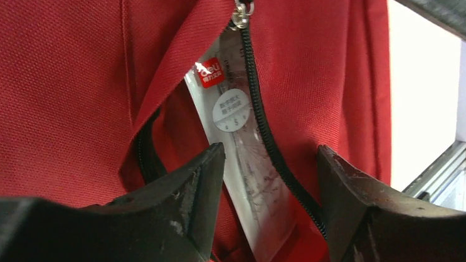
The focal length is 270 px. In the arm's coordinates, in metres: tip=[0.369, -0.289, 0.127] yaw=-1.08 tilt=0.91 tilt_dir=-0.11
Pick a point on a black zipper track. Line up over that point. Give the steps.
Black zipper track: pixel (300, 192)
Going straight down, the gripper lands at: (268, 152)
Error right in the picture ≈ 0.006 m
Error up in the picture ≈ -0.018 m
Picture right, in the arm's axes = (cos(yaw), sin(yaw)) = (cos(-1.08), sin(-1.08)) = (0.471, -0.882)
Picture up, in the arm's axes = (-sin(yaw), cos(yaw)) = (0.882, 0.471)
Move = error right × picture right + error up × picture up = 0.006 × (0.471, -0.882) + (-0.018) × (0.882, 0.471) = (-0.013, -0.014) m
Target = tip + move = (0.369, -0.289) + (-0.013, -0.014) = (0.356, -0.303) m
Length of the move = √((-0.013)² + (-0.014)²) = 0.019 m
Lined up before moving (within 0.02 m)? 0.019 < 0.02, so yes
